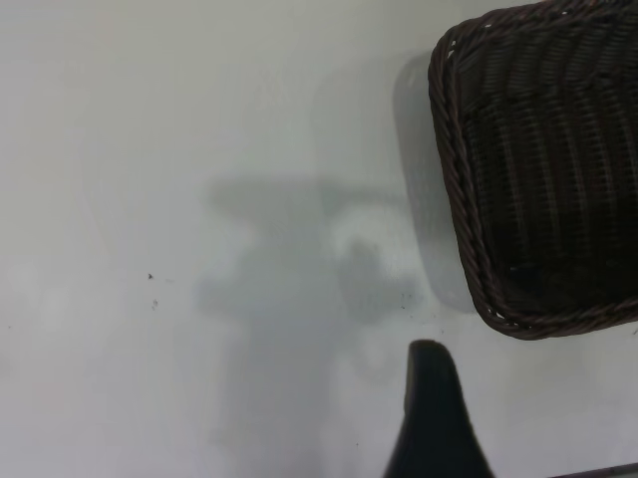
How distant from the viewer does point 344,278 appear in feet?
1.544

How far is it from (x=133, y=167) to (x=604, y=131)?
35.4 cm

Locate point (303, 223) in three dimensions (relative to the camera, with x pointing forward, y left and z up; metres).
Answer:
(0.468, 0.017, 0.018)

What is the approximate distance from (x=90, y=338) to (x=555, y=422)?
0.432 m

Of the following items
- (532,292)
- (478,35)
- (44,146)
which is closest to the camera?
(478,35)

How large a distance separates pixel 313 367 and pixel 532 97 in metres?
0.262

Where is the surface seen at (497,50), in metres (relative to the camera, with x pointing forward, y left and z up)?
(0.384, -0.107, 0.123)

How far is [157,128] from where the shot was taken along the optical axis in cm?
46.3

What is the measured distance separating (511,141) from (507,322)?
154 mm

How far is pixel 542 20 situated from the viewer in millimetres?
365

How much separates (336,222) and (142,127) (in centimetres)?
16.3

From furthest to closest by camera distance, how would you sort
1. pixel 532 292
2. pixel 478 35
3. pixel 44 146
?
pixel 44 146, pixel 532 292, pixel 478 35

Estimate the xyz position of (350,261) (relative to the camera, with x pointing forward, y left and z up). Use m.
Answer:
(0.470, -0.019, -0.012)

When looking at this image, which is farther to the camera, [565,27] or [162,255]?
[162,255]

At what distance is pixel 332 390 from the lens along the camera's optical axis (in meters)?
0.474

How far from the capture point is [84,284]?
466 millimetres

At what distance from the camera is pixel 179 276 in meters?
0.468

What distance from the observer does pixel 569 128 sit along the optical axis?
0.458m

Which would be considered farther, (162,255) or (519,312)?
(162,255)

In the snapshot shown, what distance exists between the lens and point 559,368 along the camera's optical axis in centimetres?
11.4

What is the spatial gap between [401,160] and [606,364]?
0.226 m

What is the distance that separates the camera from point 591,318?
372mm
